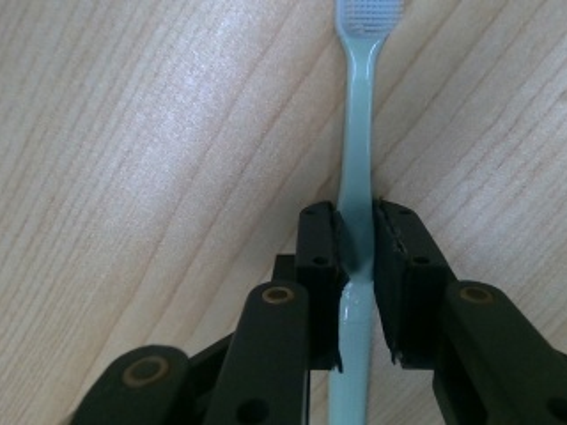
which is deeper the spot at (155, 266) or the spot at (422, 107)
the spot at (155, 266)

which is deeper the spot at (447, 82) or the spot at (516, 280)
the spot at (516, 280)

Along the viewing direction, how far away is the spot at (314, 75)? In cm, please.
9.2 cm

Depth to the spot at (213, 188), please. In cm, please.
10.6 cm

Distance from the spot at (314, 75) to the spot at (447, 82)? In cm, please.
3.3 cm

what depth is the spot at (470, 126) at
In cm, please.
9.4 cm

